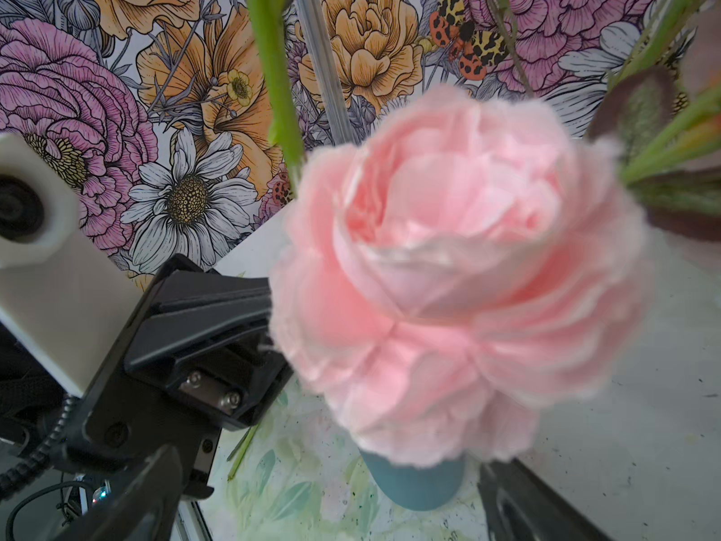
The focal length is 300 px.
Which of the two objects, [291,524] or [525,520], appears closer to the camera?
[525,520]

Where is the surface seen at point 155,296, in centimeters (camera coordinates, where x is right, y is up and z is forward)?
(-9.3, -1.1, 12.8)

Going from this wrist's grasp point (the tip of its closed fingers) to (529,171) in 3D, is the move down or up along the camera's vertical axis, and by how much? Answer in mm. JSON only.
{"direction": "up", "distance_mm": 71}

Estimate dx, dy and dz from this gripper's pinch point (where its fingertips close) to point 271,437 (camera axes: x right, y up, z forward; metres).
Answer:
(-0.109, -0.153, 0.292)

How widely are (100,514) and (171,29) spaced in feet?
2.384

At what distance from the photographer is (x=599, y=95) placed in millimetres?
490

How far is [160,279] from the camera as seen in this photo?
144 mm

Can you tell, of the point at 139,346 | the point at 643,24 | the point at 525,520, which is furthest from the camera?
the point at 643,24

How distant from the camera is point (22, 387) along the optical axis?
0.425 ft

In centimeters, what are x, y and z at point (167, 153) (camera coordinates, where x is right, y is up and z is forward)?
(-39.7, 22.2, 59.1)

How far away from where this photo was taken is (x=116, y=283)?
129mm

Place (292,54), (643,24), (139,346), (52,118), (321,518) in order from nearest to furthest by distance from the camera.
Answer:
(139,346) → (321,518) → (643,24) → (52,118) → (292,54)

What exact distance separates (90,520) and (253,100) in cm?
77.5

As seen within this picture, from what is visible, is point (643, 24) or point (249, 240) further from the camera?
point (249, 240)

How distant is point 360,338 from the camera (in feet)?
0.207

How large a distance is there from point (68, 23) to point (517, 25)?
2.258 ft

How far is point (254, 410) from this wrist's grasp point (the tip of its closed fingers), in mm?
54

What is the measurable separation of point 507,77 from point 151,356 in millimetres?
641

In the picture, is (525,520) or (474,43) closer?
(525,520)

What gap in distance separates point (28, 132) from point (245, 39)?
424 mm

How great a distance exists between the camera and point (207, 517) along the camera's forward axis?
33.5 centimetres

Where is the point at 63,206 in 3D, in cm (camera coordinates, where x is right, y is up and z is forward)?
(-10.5, 2.1, 9.8)

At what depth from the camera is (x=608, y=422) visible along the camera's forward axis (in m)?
0.323

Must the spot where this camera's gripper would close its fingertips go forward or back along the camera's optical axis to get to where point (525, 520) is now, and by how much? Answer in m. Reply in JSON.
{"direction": "back", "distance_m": 0.019}

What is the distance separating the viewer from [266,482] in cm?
34.8

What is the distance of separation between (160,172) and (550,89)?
0.714m

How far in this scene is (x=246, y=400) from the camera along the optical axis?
12.7cm
